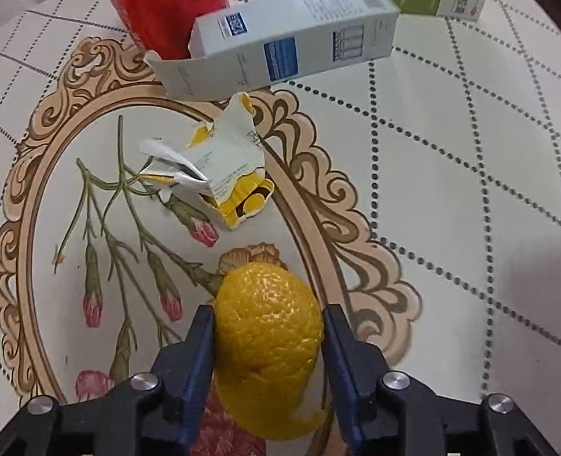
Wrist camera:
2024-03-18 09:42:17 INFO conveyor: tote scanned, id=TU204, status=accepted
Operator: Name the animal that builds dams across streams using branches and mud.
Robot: Beavers build dams across streams using branches and mud.
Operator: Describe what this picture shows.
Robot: Dark gripper fingers are around a shiny yellow object above a floral-patterned tablecloth, with a crumpled wrapper and a box nearby.
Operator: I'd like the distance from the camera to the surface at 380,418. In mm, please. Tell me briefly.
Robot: Somewhere near 68 mm.
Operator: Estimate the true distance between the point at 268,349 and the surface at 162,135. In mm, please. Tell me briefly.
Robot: Around 140 mm, point to point.
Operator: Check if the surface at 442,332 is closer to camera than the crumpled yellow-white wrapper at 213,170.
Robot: yes
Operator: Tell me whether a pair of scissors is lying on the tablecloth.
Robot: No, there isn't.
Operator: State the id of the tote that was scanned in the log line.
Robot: The scanned tote's id is TU204.
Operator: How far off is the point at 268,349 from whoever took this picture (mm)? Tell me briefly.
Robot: 100 mm from the camera.
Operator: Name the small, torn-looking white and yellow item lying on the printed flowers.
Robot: A crumpled wrapper
